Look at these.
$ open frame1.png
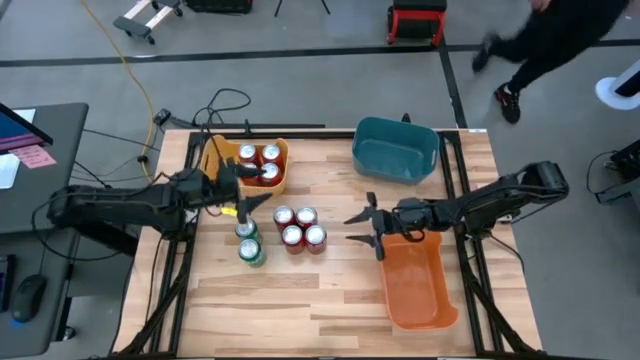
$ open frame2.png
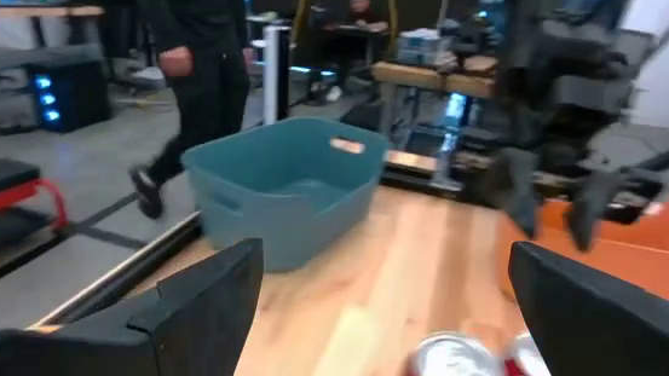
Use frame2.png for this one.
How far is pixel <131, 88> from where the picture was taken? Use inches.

about 172.2 inches

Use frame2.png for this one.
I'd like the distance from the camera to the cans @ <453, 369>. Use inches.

about 9.5 inches

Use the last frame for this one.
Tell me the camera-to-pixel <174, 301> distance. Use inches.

about 2.8 inches

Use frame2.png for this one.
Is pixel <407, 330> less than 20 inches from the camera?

yes

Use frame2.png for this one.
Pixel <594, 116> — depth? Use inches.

about 12.4 inches

